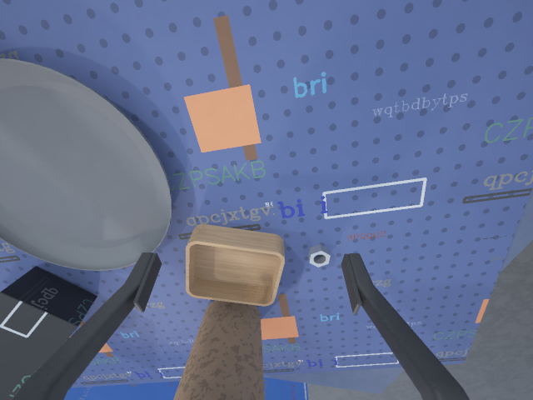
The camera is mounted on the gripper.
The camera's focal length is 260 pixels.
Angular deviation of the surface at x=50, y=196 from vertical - 90°
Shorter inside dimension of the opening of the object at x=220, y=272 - 6 centimeters
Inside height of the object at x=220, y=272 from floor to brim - 2 centimeters
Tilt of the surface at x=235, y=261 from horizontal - 0°
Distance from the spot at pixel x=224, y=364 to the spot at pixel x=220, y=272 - 7 centimeters
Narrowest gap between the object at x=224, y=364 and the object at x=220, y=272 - 2 centimeters
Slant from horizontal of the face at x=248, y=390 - 86°
